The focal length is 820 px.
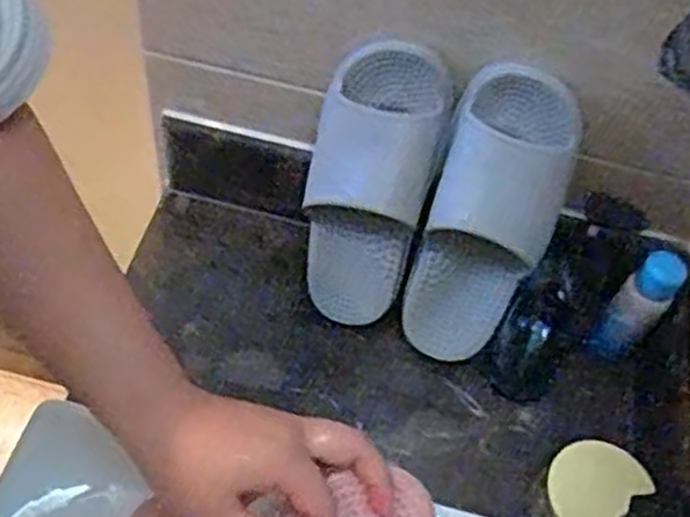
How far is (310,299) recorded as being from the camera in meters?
0.794

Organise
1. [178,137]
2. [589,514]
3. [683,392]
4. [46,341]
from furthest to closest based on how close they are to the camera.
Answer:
1. [178,137]
2. [683,392]
3. [589,514]
4. [46,341]

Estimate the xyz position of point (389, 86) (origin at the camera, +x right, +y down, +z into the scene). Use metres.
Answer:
(0.036, -0.141, 0.670)

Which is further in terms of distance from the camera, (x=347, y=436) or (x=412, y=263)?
(x=412, y=263)

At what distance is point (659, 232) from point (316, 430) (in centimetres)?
44.3

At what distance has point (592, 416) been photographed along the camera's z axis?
2.407 ft

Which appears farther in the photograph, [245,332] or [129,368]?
[245,332]

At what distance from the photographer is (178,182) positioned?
2.724 feet

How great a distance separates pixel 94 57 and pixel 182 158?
136 millimetres

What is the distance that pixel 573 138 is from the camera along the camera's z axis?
0.664 meters

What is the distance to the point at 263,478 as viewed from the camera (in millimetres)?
435

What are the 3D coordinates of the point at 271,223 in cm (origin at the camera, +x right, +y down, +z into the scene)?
(-7.4, -3.6, 82.7)

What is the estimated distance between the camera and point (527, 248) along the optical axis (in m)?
0.666

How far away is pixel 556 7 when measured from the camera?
2.020 ft

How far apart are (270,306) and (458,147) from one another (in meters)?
0.262

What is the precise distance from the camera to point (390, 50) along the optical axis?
66.2 cm

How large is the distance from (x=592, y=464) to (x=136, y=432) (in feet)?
1.225

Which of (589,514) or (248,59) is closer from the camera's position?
(589,514)

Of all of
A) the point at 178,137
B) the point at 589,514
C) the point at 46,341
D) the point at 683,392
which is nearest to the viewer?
the point at 46,341

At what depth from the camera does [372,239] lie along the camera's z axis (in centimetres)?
72.4

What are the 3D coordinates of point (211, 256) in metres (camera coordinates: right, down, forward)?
(-0.135, -0.002, 0.827)

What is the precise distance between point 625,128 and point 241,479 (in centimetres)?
46.0

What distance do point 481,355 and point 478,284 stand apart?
0.090 meters
